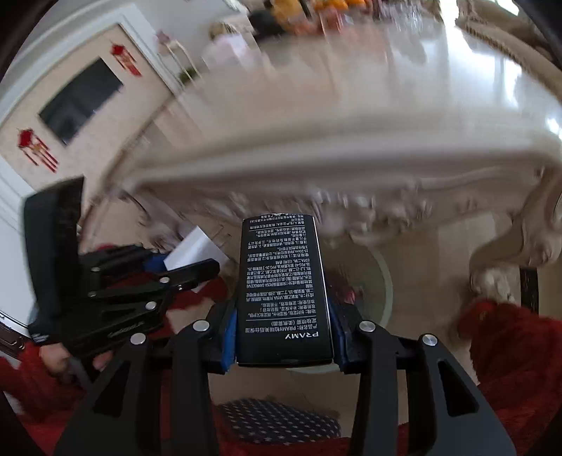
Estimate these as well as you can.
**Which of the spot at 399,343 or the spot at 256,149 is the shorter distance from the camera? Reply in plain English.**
The spot at 399,343 sits closer.

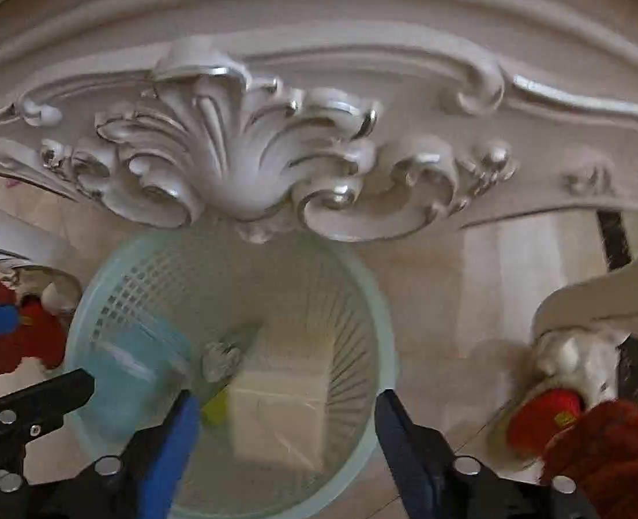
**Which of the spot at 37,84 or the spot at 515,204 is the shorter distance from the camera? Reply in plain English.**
The spot at 37,84 sits closer.

